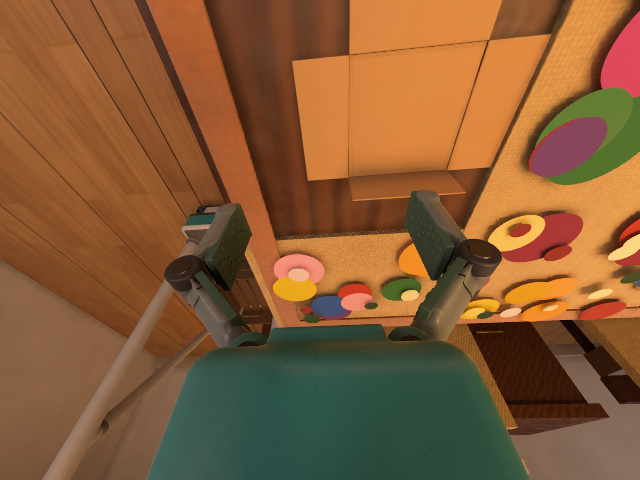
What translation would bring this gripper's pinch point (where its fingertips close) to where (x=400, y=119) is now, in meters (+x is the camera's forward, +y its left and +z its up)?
(0.141, -0.096, 0.132)

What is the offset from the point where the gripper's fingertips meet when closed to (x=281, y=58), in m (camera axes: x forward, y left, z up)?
(0.103, 0.044, 0.177)

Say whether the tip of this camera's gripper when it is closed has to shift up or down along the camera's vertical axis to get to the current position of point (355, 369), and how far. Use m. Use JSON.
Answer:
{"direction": "down", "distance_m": 0.045}

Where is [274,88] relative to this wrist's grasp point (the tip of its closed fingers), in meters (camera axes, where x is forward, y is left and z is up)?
(0.121, 0.055, 0.157)

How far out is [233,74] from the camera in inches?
9.76

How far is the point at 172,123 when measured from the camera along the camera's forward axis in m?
1.003

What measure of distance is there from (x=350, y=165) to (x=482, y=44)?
17.8cm

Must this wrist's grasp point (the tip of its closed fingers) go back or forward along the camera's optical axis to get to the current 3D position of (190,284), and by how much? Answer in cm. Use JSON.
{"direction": "back", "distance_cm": 4.2}

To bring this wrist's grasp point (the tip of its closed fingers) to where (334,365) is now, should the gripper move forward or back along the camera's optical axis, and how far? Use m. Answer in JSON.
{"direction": "back", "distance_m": 0.085}

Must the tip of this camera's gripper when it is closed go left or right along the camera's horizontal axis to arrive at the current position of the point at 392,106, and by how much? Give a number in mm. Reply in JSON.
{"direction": "right", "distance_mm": 83}

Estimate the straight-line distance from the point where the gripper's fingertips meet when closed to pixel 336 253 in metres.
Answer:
0.299

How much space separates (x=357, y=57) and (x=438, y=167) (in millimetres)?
178

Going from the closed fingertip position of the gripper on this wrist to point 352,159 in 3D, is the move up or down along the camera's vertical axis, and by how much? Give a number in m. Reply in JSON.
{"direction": "up", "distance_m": 0.096}

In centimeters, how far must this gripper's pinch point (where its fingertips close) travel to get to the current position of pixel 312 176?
20.7

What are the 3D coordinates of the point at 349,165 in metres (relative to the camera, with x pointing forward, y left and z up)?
(0.318, -0.042, 0.105)

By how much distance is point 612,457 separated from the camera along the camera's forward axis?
2059 mm

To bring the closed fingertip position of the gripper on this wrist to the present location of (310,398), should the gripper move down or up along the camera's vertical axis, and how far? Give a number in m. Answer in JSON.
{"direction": "down", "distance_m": 0.049}

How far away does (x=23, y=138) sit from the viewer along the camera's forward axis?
1.048 metres

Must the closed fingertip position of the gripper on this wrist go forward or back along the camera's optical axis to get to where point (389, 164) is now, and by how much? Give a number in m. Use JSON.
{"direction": "forward", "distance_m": 0.181}

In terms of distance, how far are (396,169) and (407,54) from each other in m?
0.129
